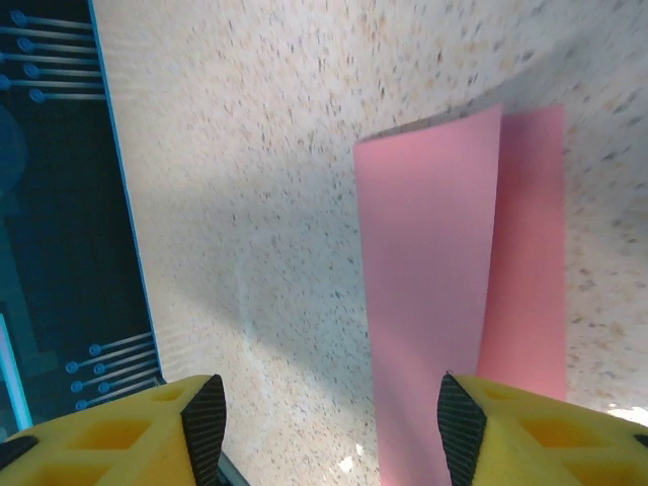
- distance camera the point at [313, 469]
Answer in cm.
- The camera is 30.4 centimeters from the point at [313, 469].
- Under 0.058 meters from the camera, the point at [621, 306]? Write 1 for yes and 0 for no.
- 0
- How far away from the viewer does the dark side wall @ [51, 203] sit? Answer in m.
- Estimated at 0.637 meters.
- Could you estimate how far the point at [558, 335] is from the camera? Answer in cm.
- Estimated at 13.7 centimeters.
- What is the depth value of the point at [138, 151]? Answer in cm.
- It's 53.7 centimeters away.
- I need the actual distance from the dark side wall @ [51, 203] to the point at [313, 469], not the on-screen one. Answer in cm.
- That's roughly 60.0 centimeters.
